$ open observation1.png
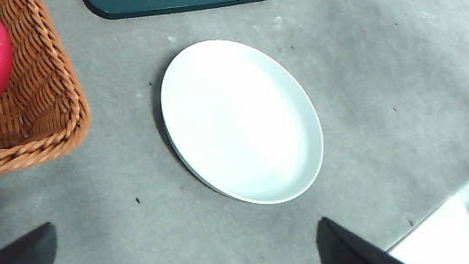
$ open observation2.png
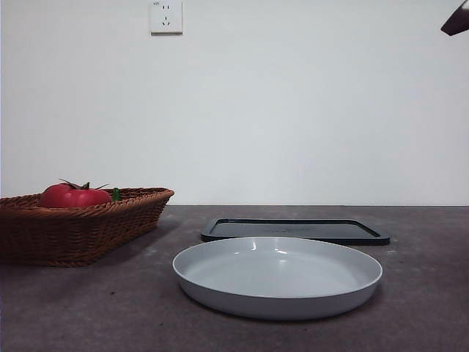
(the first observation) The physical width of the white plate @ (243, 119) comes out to 18.7 centimeters.
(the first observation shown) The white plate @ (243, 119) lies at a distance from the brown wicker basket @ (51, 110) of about 20.5 centimeters.
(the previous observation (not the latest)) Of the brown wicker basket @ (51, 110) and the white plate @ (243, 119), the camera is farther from the white plate.
